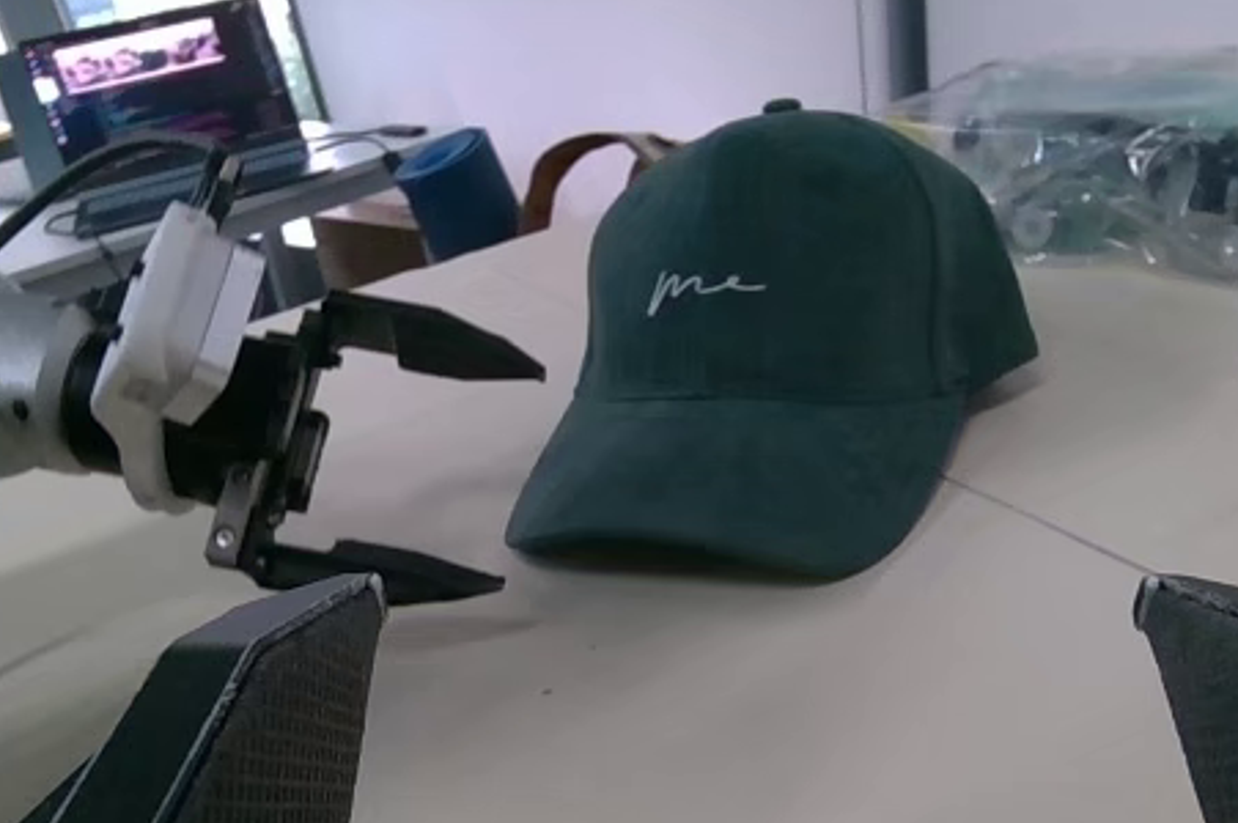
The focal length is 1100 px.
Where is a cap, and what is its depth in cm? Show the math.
Position in the image: (802, 292)
Edges: (592, 304), (963, 414)
Size in pixels = √((963 - 592)² + (414 - 304)²) = 387 px
Physical size ≈ 16.2 cm
Depth = focal length · physical size / size in pixels = 1100 · 16.2 / 387 = 46.0 cm
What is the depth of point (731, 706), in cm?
31.9
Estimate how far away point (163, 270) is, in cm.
29.6
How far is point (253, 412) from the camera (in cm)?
33.4
